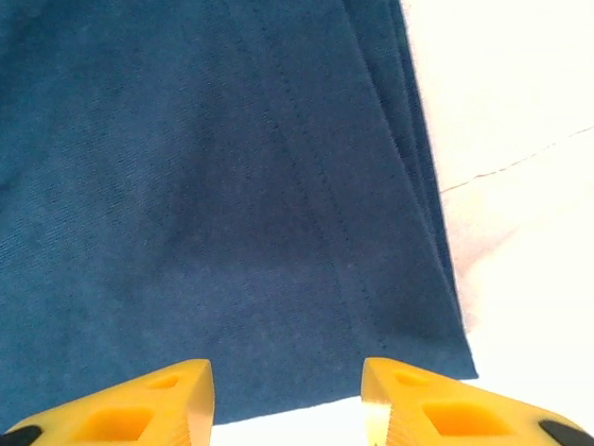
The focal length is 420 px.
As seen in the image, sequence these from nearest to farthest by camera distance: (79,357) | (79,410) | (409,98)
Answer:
(79,410) → (409,98) → (79,357)

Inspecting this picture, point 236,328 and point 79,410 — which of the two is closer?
point 79,410

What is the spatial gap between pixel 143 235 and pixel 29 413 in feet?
0.263

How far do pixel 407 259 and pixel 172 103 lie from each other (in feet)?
0.255

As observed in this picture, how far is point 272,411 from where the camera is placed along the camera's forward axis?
13.1 cm

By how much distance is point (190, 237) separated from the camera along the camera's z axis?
0.121m

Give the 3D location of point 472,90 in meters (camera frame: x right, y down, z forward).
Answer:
(0.044, -0.033, 0.106)

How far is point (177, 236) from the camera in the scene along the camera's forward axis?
0.397ft

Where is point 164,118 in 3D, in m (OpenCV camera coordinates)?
(-0.037, -0.029, 0.114)

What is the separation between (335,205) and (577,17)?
2.84 inches

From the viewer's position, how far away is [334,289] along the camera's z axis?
0.121 m

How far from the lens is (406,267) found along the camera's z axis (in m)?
0.118

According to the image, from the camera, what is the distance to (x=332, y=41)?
10.6 centimetres

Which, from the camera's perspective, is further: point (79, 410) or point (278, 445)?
point (278, 445)

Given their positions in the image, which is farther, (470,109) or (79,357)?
(79,357)

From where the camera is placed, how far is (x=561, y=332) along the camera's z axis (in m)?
0.118

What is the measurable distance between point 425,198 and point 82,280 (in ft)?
0.345

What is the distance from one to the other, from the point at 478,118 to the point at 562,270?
1.86 inches

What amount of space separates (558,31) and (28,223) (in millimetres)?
153

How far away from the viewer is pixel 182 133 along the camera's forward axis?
0.114m

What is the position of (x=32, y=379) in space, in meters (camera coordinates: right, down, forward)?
(-0.090, 0.053, 0.136)

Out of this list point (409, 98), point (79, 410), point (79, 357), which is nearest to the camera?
point (79, 410)

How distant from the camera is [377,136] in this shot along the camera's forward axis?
0.110m
